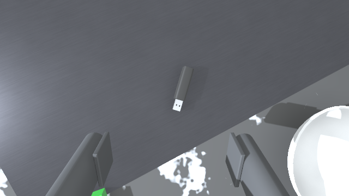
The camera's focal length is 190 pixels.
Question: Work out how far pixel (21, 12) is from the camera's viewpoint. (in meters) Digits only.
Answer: 0.196

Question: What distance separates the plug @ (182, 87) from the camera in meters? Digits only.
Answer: 0.209

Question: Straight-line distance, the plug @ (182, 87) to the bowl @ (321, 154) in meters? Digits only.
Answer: 0.199

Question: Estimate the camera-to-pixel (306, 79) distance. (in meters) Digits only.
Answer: 0.246

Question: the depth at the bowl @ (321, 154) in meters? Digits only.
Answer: 0.245

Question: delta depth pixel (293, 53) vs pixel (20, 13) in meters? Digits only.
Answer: 0.047

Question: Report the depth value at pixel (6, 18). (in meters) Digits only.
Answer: 0.194

